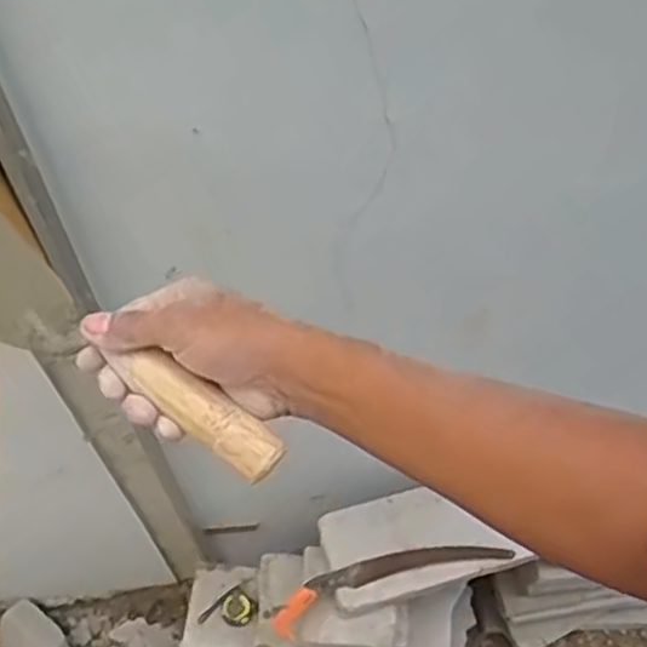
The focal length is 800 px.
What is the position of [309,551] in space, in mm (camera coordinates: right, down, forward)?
(-25, 496, 1723)

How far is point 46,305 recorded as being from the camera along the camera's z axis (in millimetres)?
516

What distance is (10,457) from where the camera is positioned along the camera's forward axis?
2.304m

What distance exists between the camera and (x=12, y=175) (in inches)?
30.47

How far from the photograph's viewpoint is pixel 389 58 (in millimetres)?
760

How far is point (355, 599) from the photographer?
159.8 cm

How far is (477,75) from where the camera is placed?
31.11 inches

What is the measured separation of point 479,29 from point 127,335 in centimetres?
47.0

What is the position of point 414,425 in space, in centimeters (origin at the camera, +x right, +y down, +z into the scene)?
(5.0, 5.5, 42.5)

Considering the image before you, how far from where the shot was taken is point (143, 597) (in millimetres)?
2500

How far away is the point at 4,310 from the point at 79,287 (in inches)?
18.19

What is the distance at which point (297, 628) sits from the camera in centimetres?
158.8

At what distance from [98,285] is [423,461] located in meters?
0.656

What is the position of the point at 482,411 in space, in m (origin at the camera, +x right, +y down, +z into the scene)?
(0.086, 0.047, 0.420)

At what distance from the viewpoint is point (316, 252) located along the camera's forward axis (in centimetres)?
99.9
